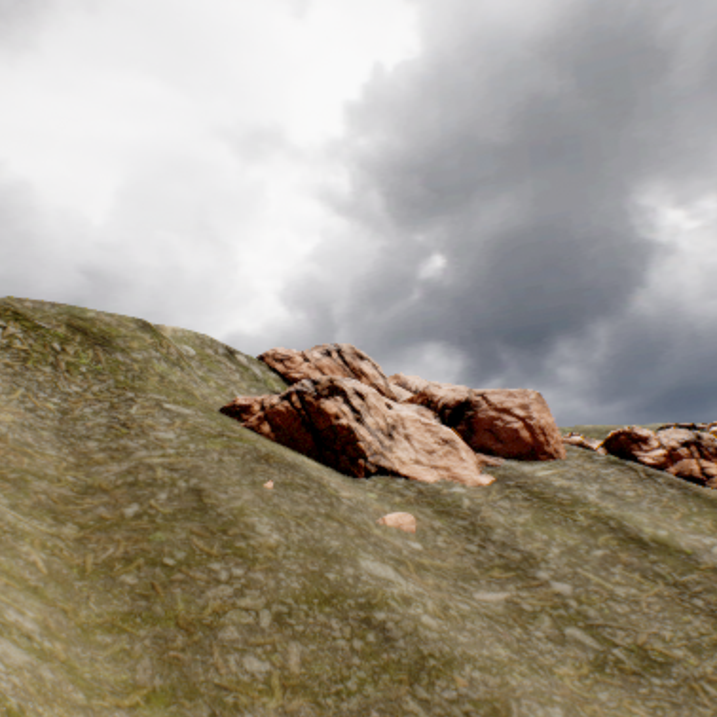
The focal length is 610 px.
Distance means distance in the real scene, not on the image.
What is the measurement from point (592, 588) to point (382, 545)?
9.31m

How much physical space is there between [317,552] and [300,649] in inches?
226

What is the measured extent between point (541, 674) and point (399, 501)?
46.2 ft

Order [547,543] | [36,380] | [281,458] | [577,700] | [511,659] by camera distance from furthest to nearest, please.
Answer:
[36,380] > [281,458] > [547,543] > [511,659] > [577,700]

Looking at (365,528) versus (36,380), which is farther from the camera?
(36,380)

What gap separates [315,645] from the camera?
19.8 m

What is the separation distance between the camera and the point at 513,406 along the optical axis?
47.6m

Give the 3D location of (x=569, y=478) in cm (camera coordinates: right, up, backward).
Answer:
(1368, -784, -4080)

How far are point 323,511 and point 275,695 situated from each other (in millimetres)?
12201

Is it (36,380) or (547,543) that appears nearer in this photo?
(547,543)

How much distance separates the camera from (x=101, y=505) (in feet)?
85.9

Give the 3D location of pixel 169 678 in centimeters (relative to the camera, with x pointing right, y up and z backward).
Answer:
(-536, -898, -1726)

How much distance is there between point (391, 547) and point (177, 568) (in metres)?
10.00

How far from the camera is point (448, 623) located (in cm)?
2277

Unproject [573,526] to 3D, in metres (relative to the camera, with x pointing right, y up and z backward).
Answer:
(11.42, -8.97, -33.60)

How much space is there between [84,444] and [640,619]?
27740 mm

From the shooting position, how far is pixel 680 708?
21.0 m

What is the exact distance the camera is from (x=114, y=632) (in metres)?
18.5

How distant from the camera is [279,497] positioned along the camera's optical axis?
29.8 meters

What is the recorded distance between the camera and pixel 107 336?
1942 inches

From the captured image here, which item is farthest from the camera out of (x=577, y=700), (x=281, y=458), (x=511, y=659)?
(x=281, y=458)

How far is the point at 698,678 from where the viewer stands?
22.6 metres
